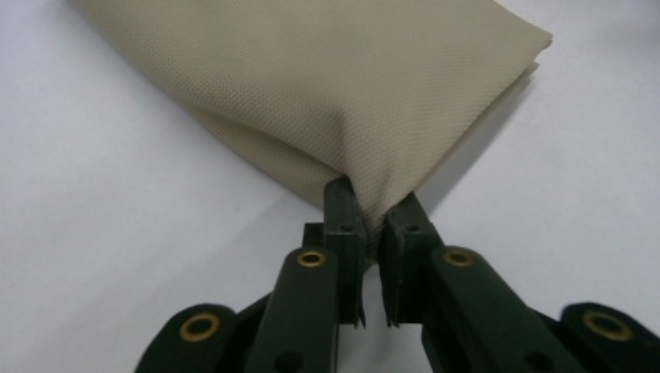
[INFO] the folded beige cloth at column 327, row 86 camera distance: 3.9 inches
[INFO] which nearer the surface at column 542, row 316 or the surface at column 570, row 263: the surface at column 542, row 316
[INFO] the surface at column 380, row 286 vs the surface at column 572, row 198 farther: the surface at column 572, row 198
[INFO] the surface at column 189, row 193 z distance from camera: 4.6 inches
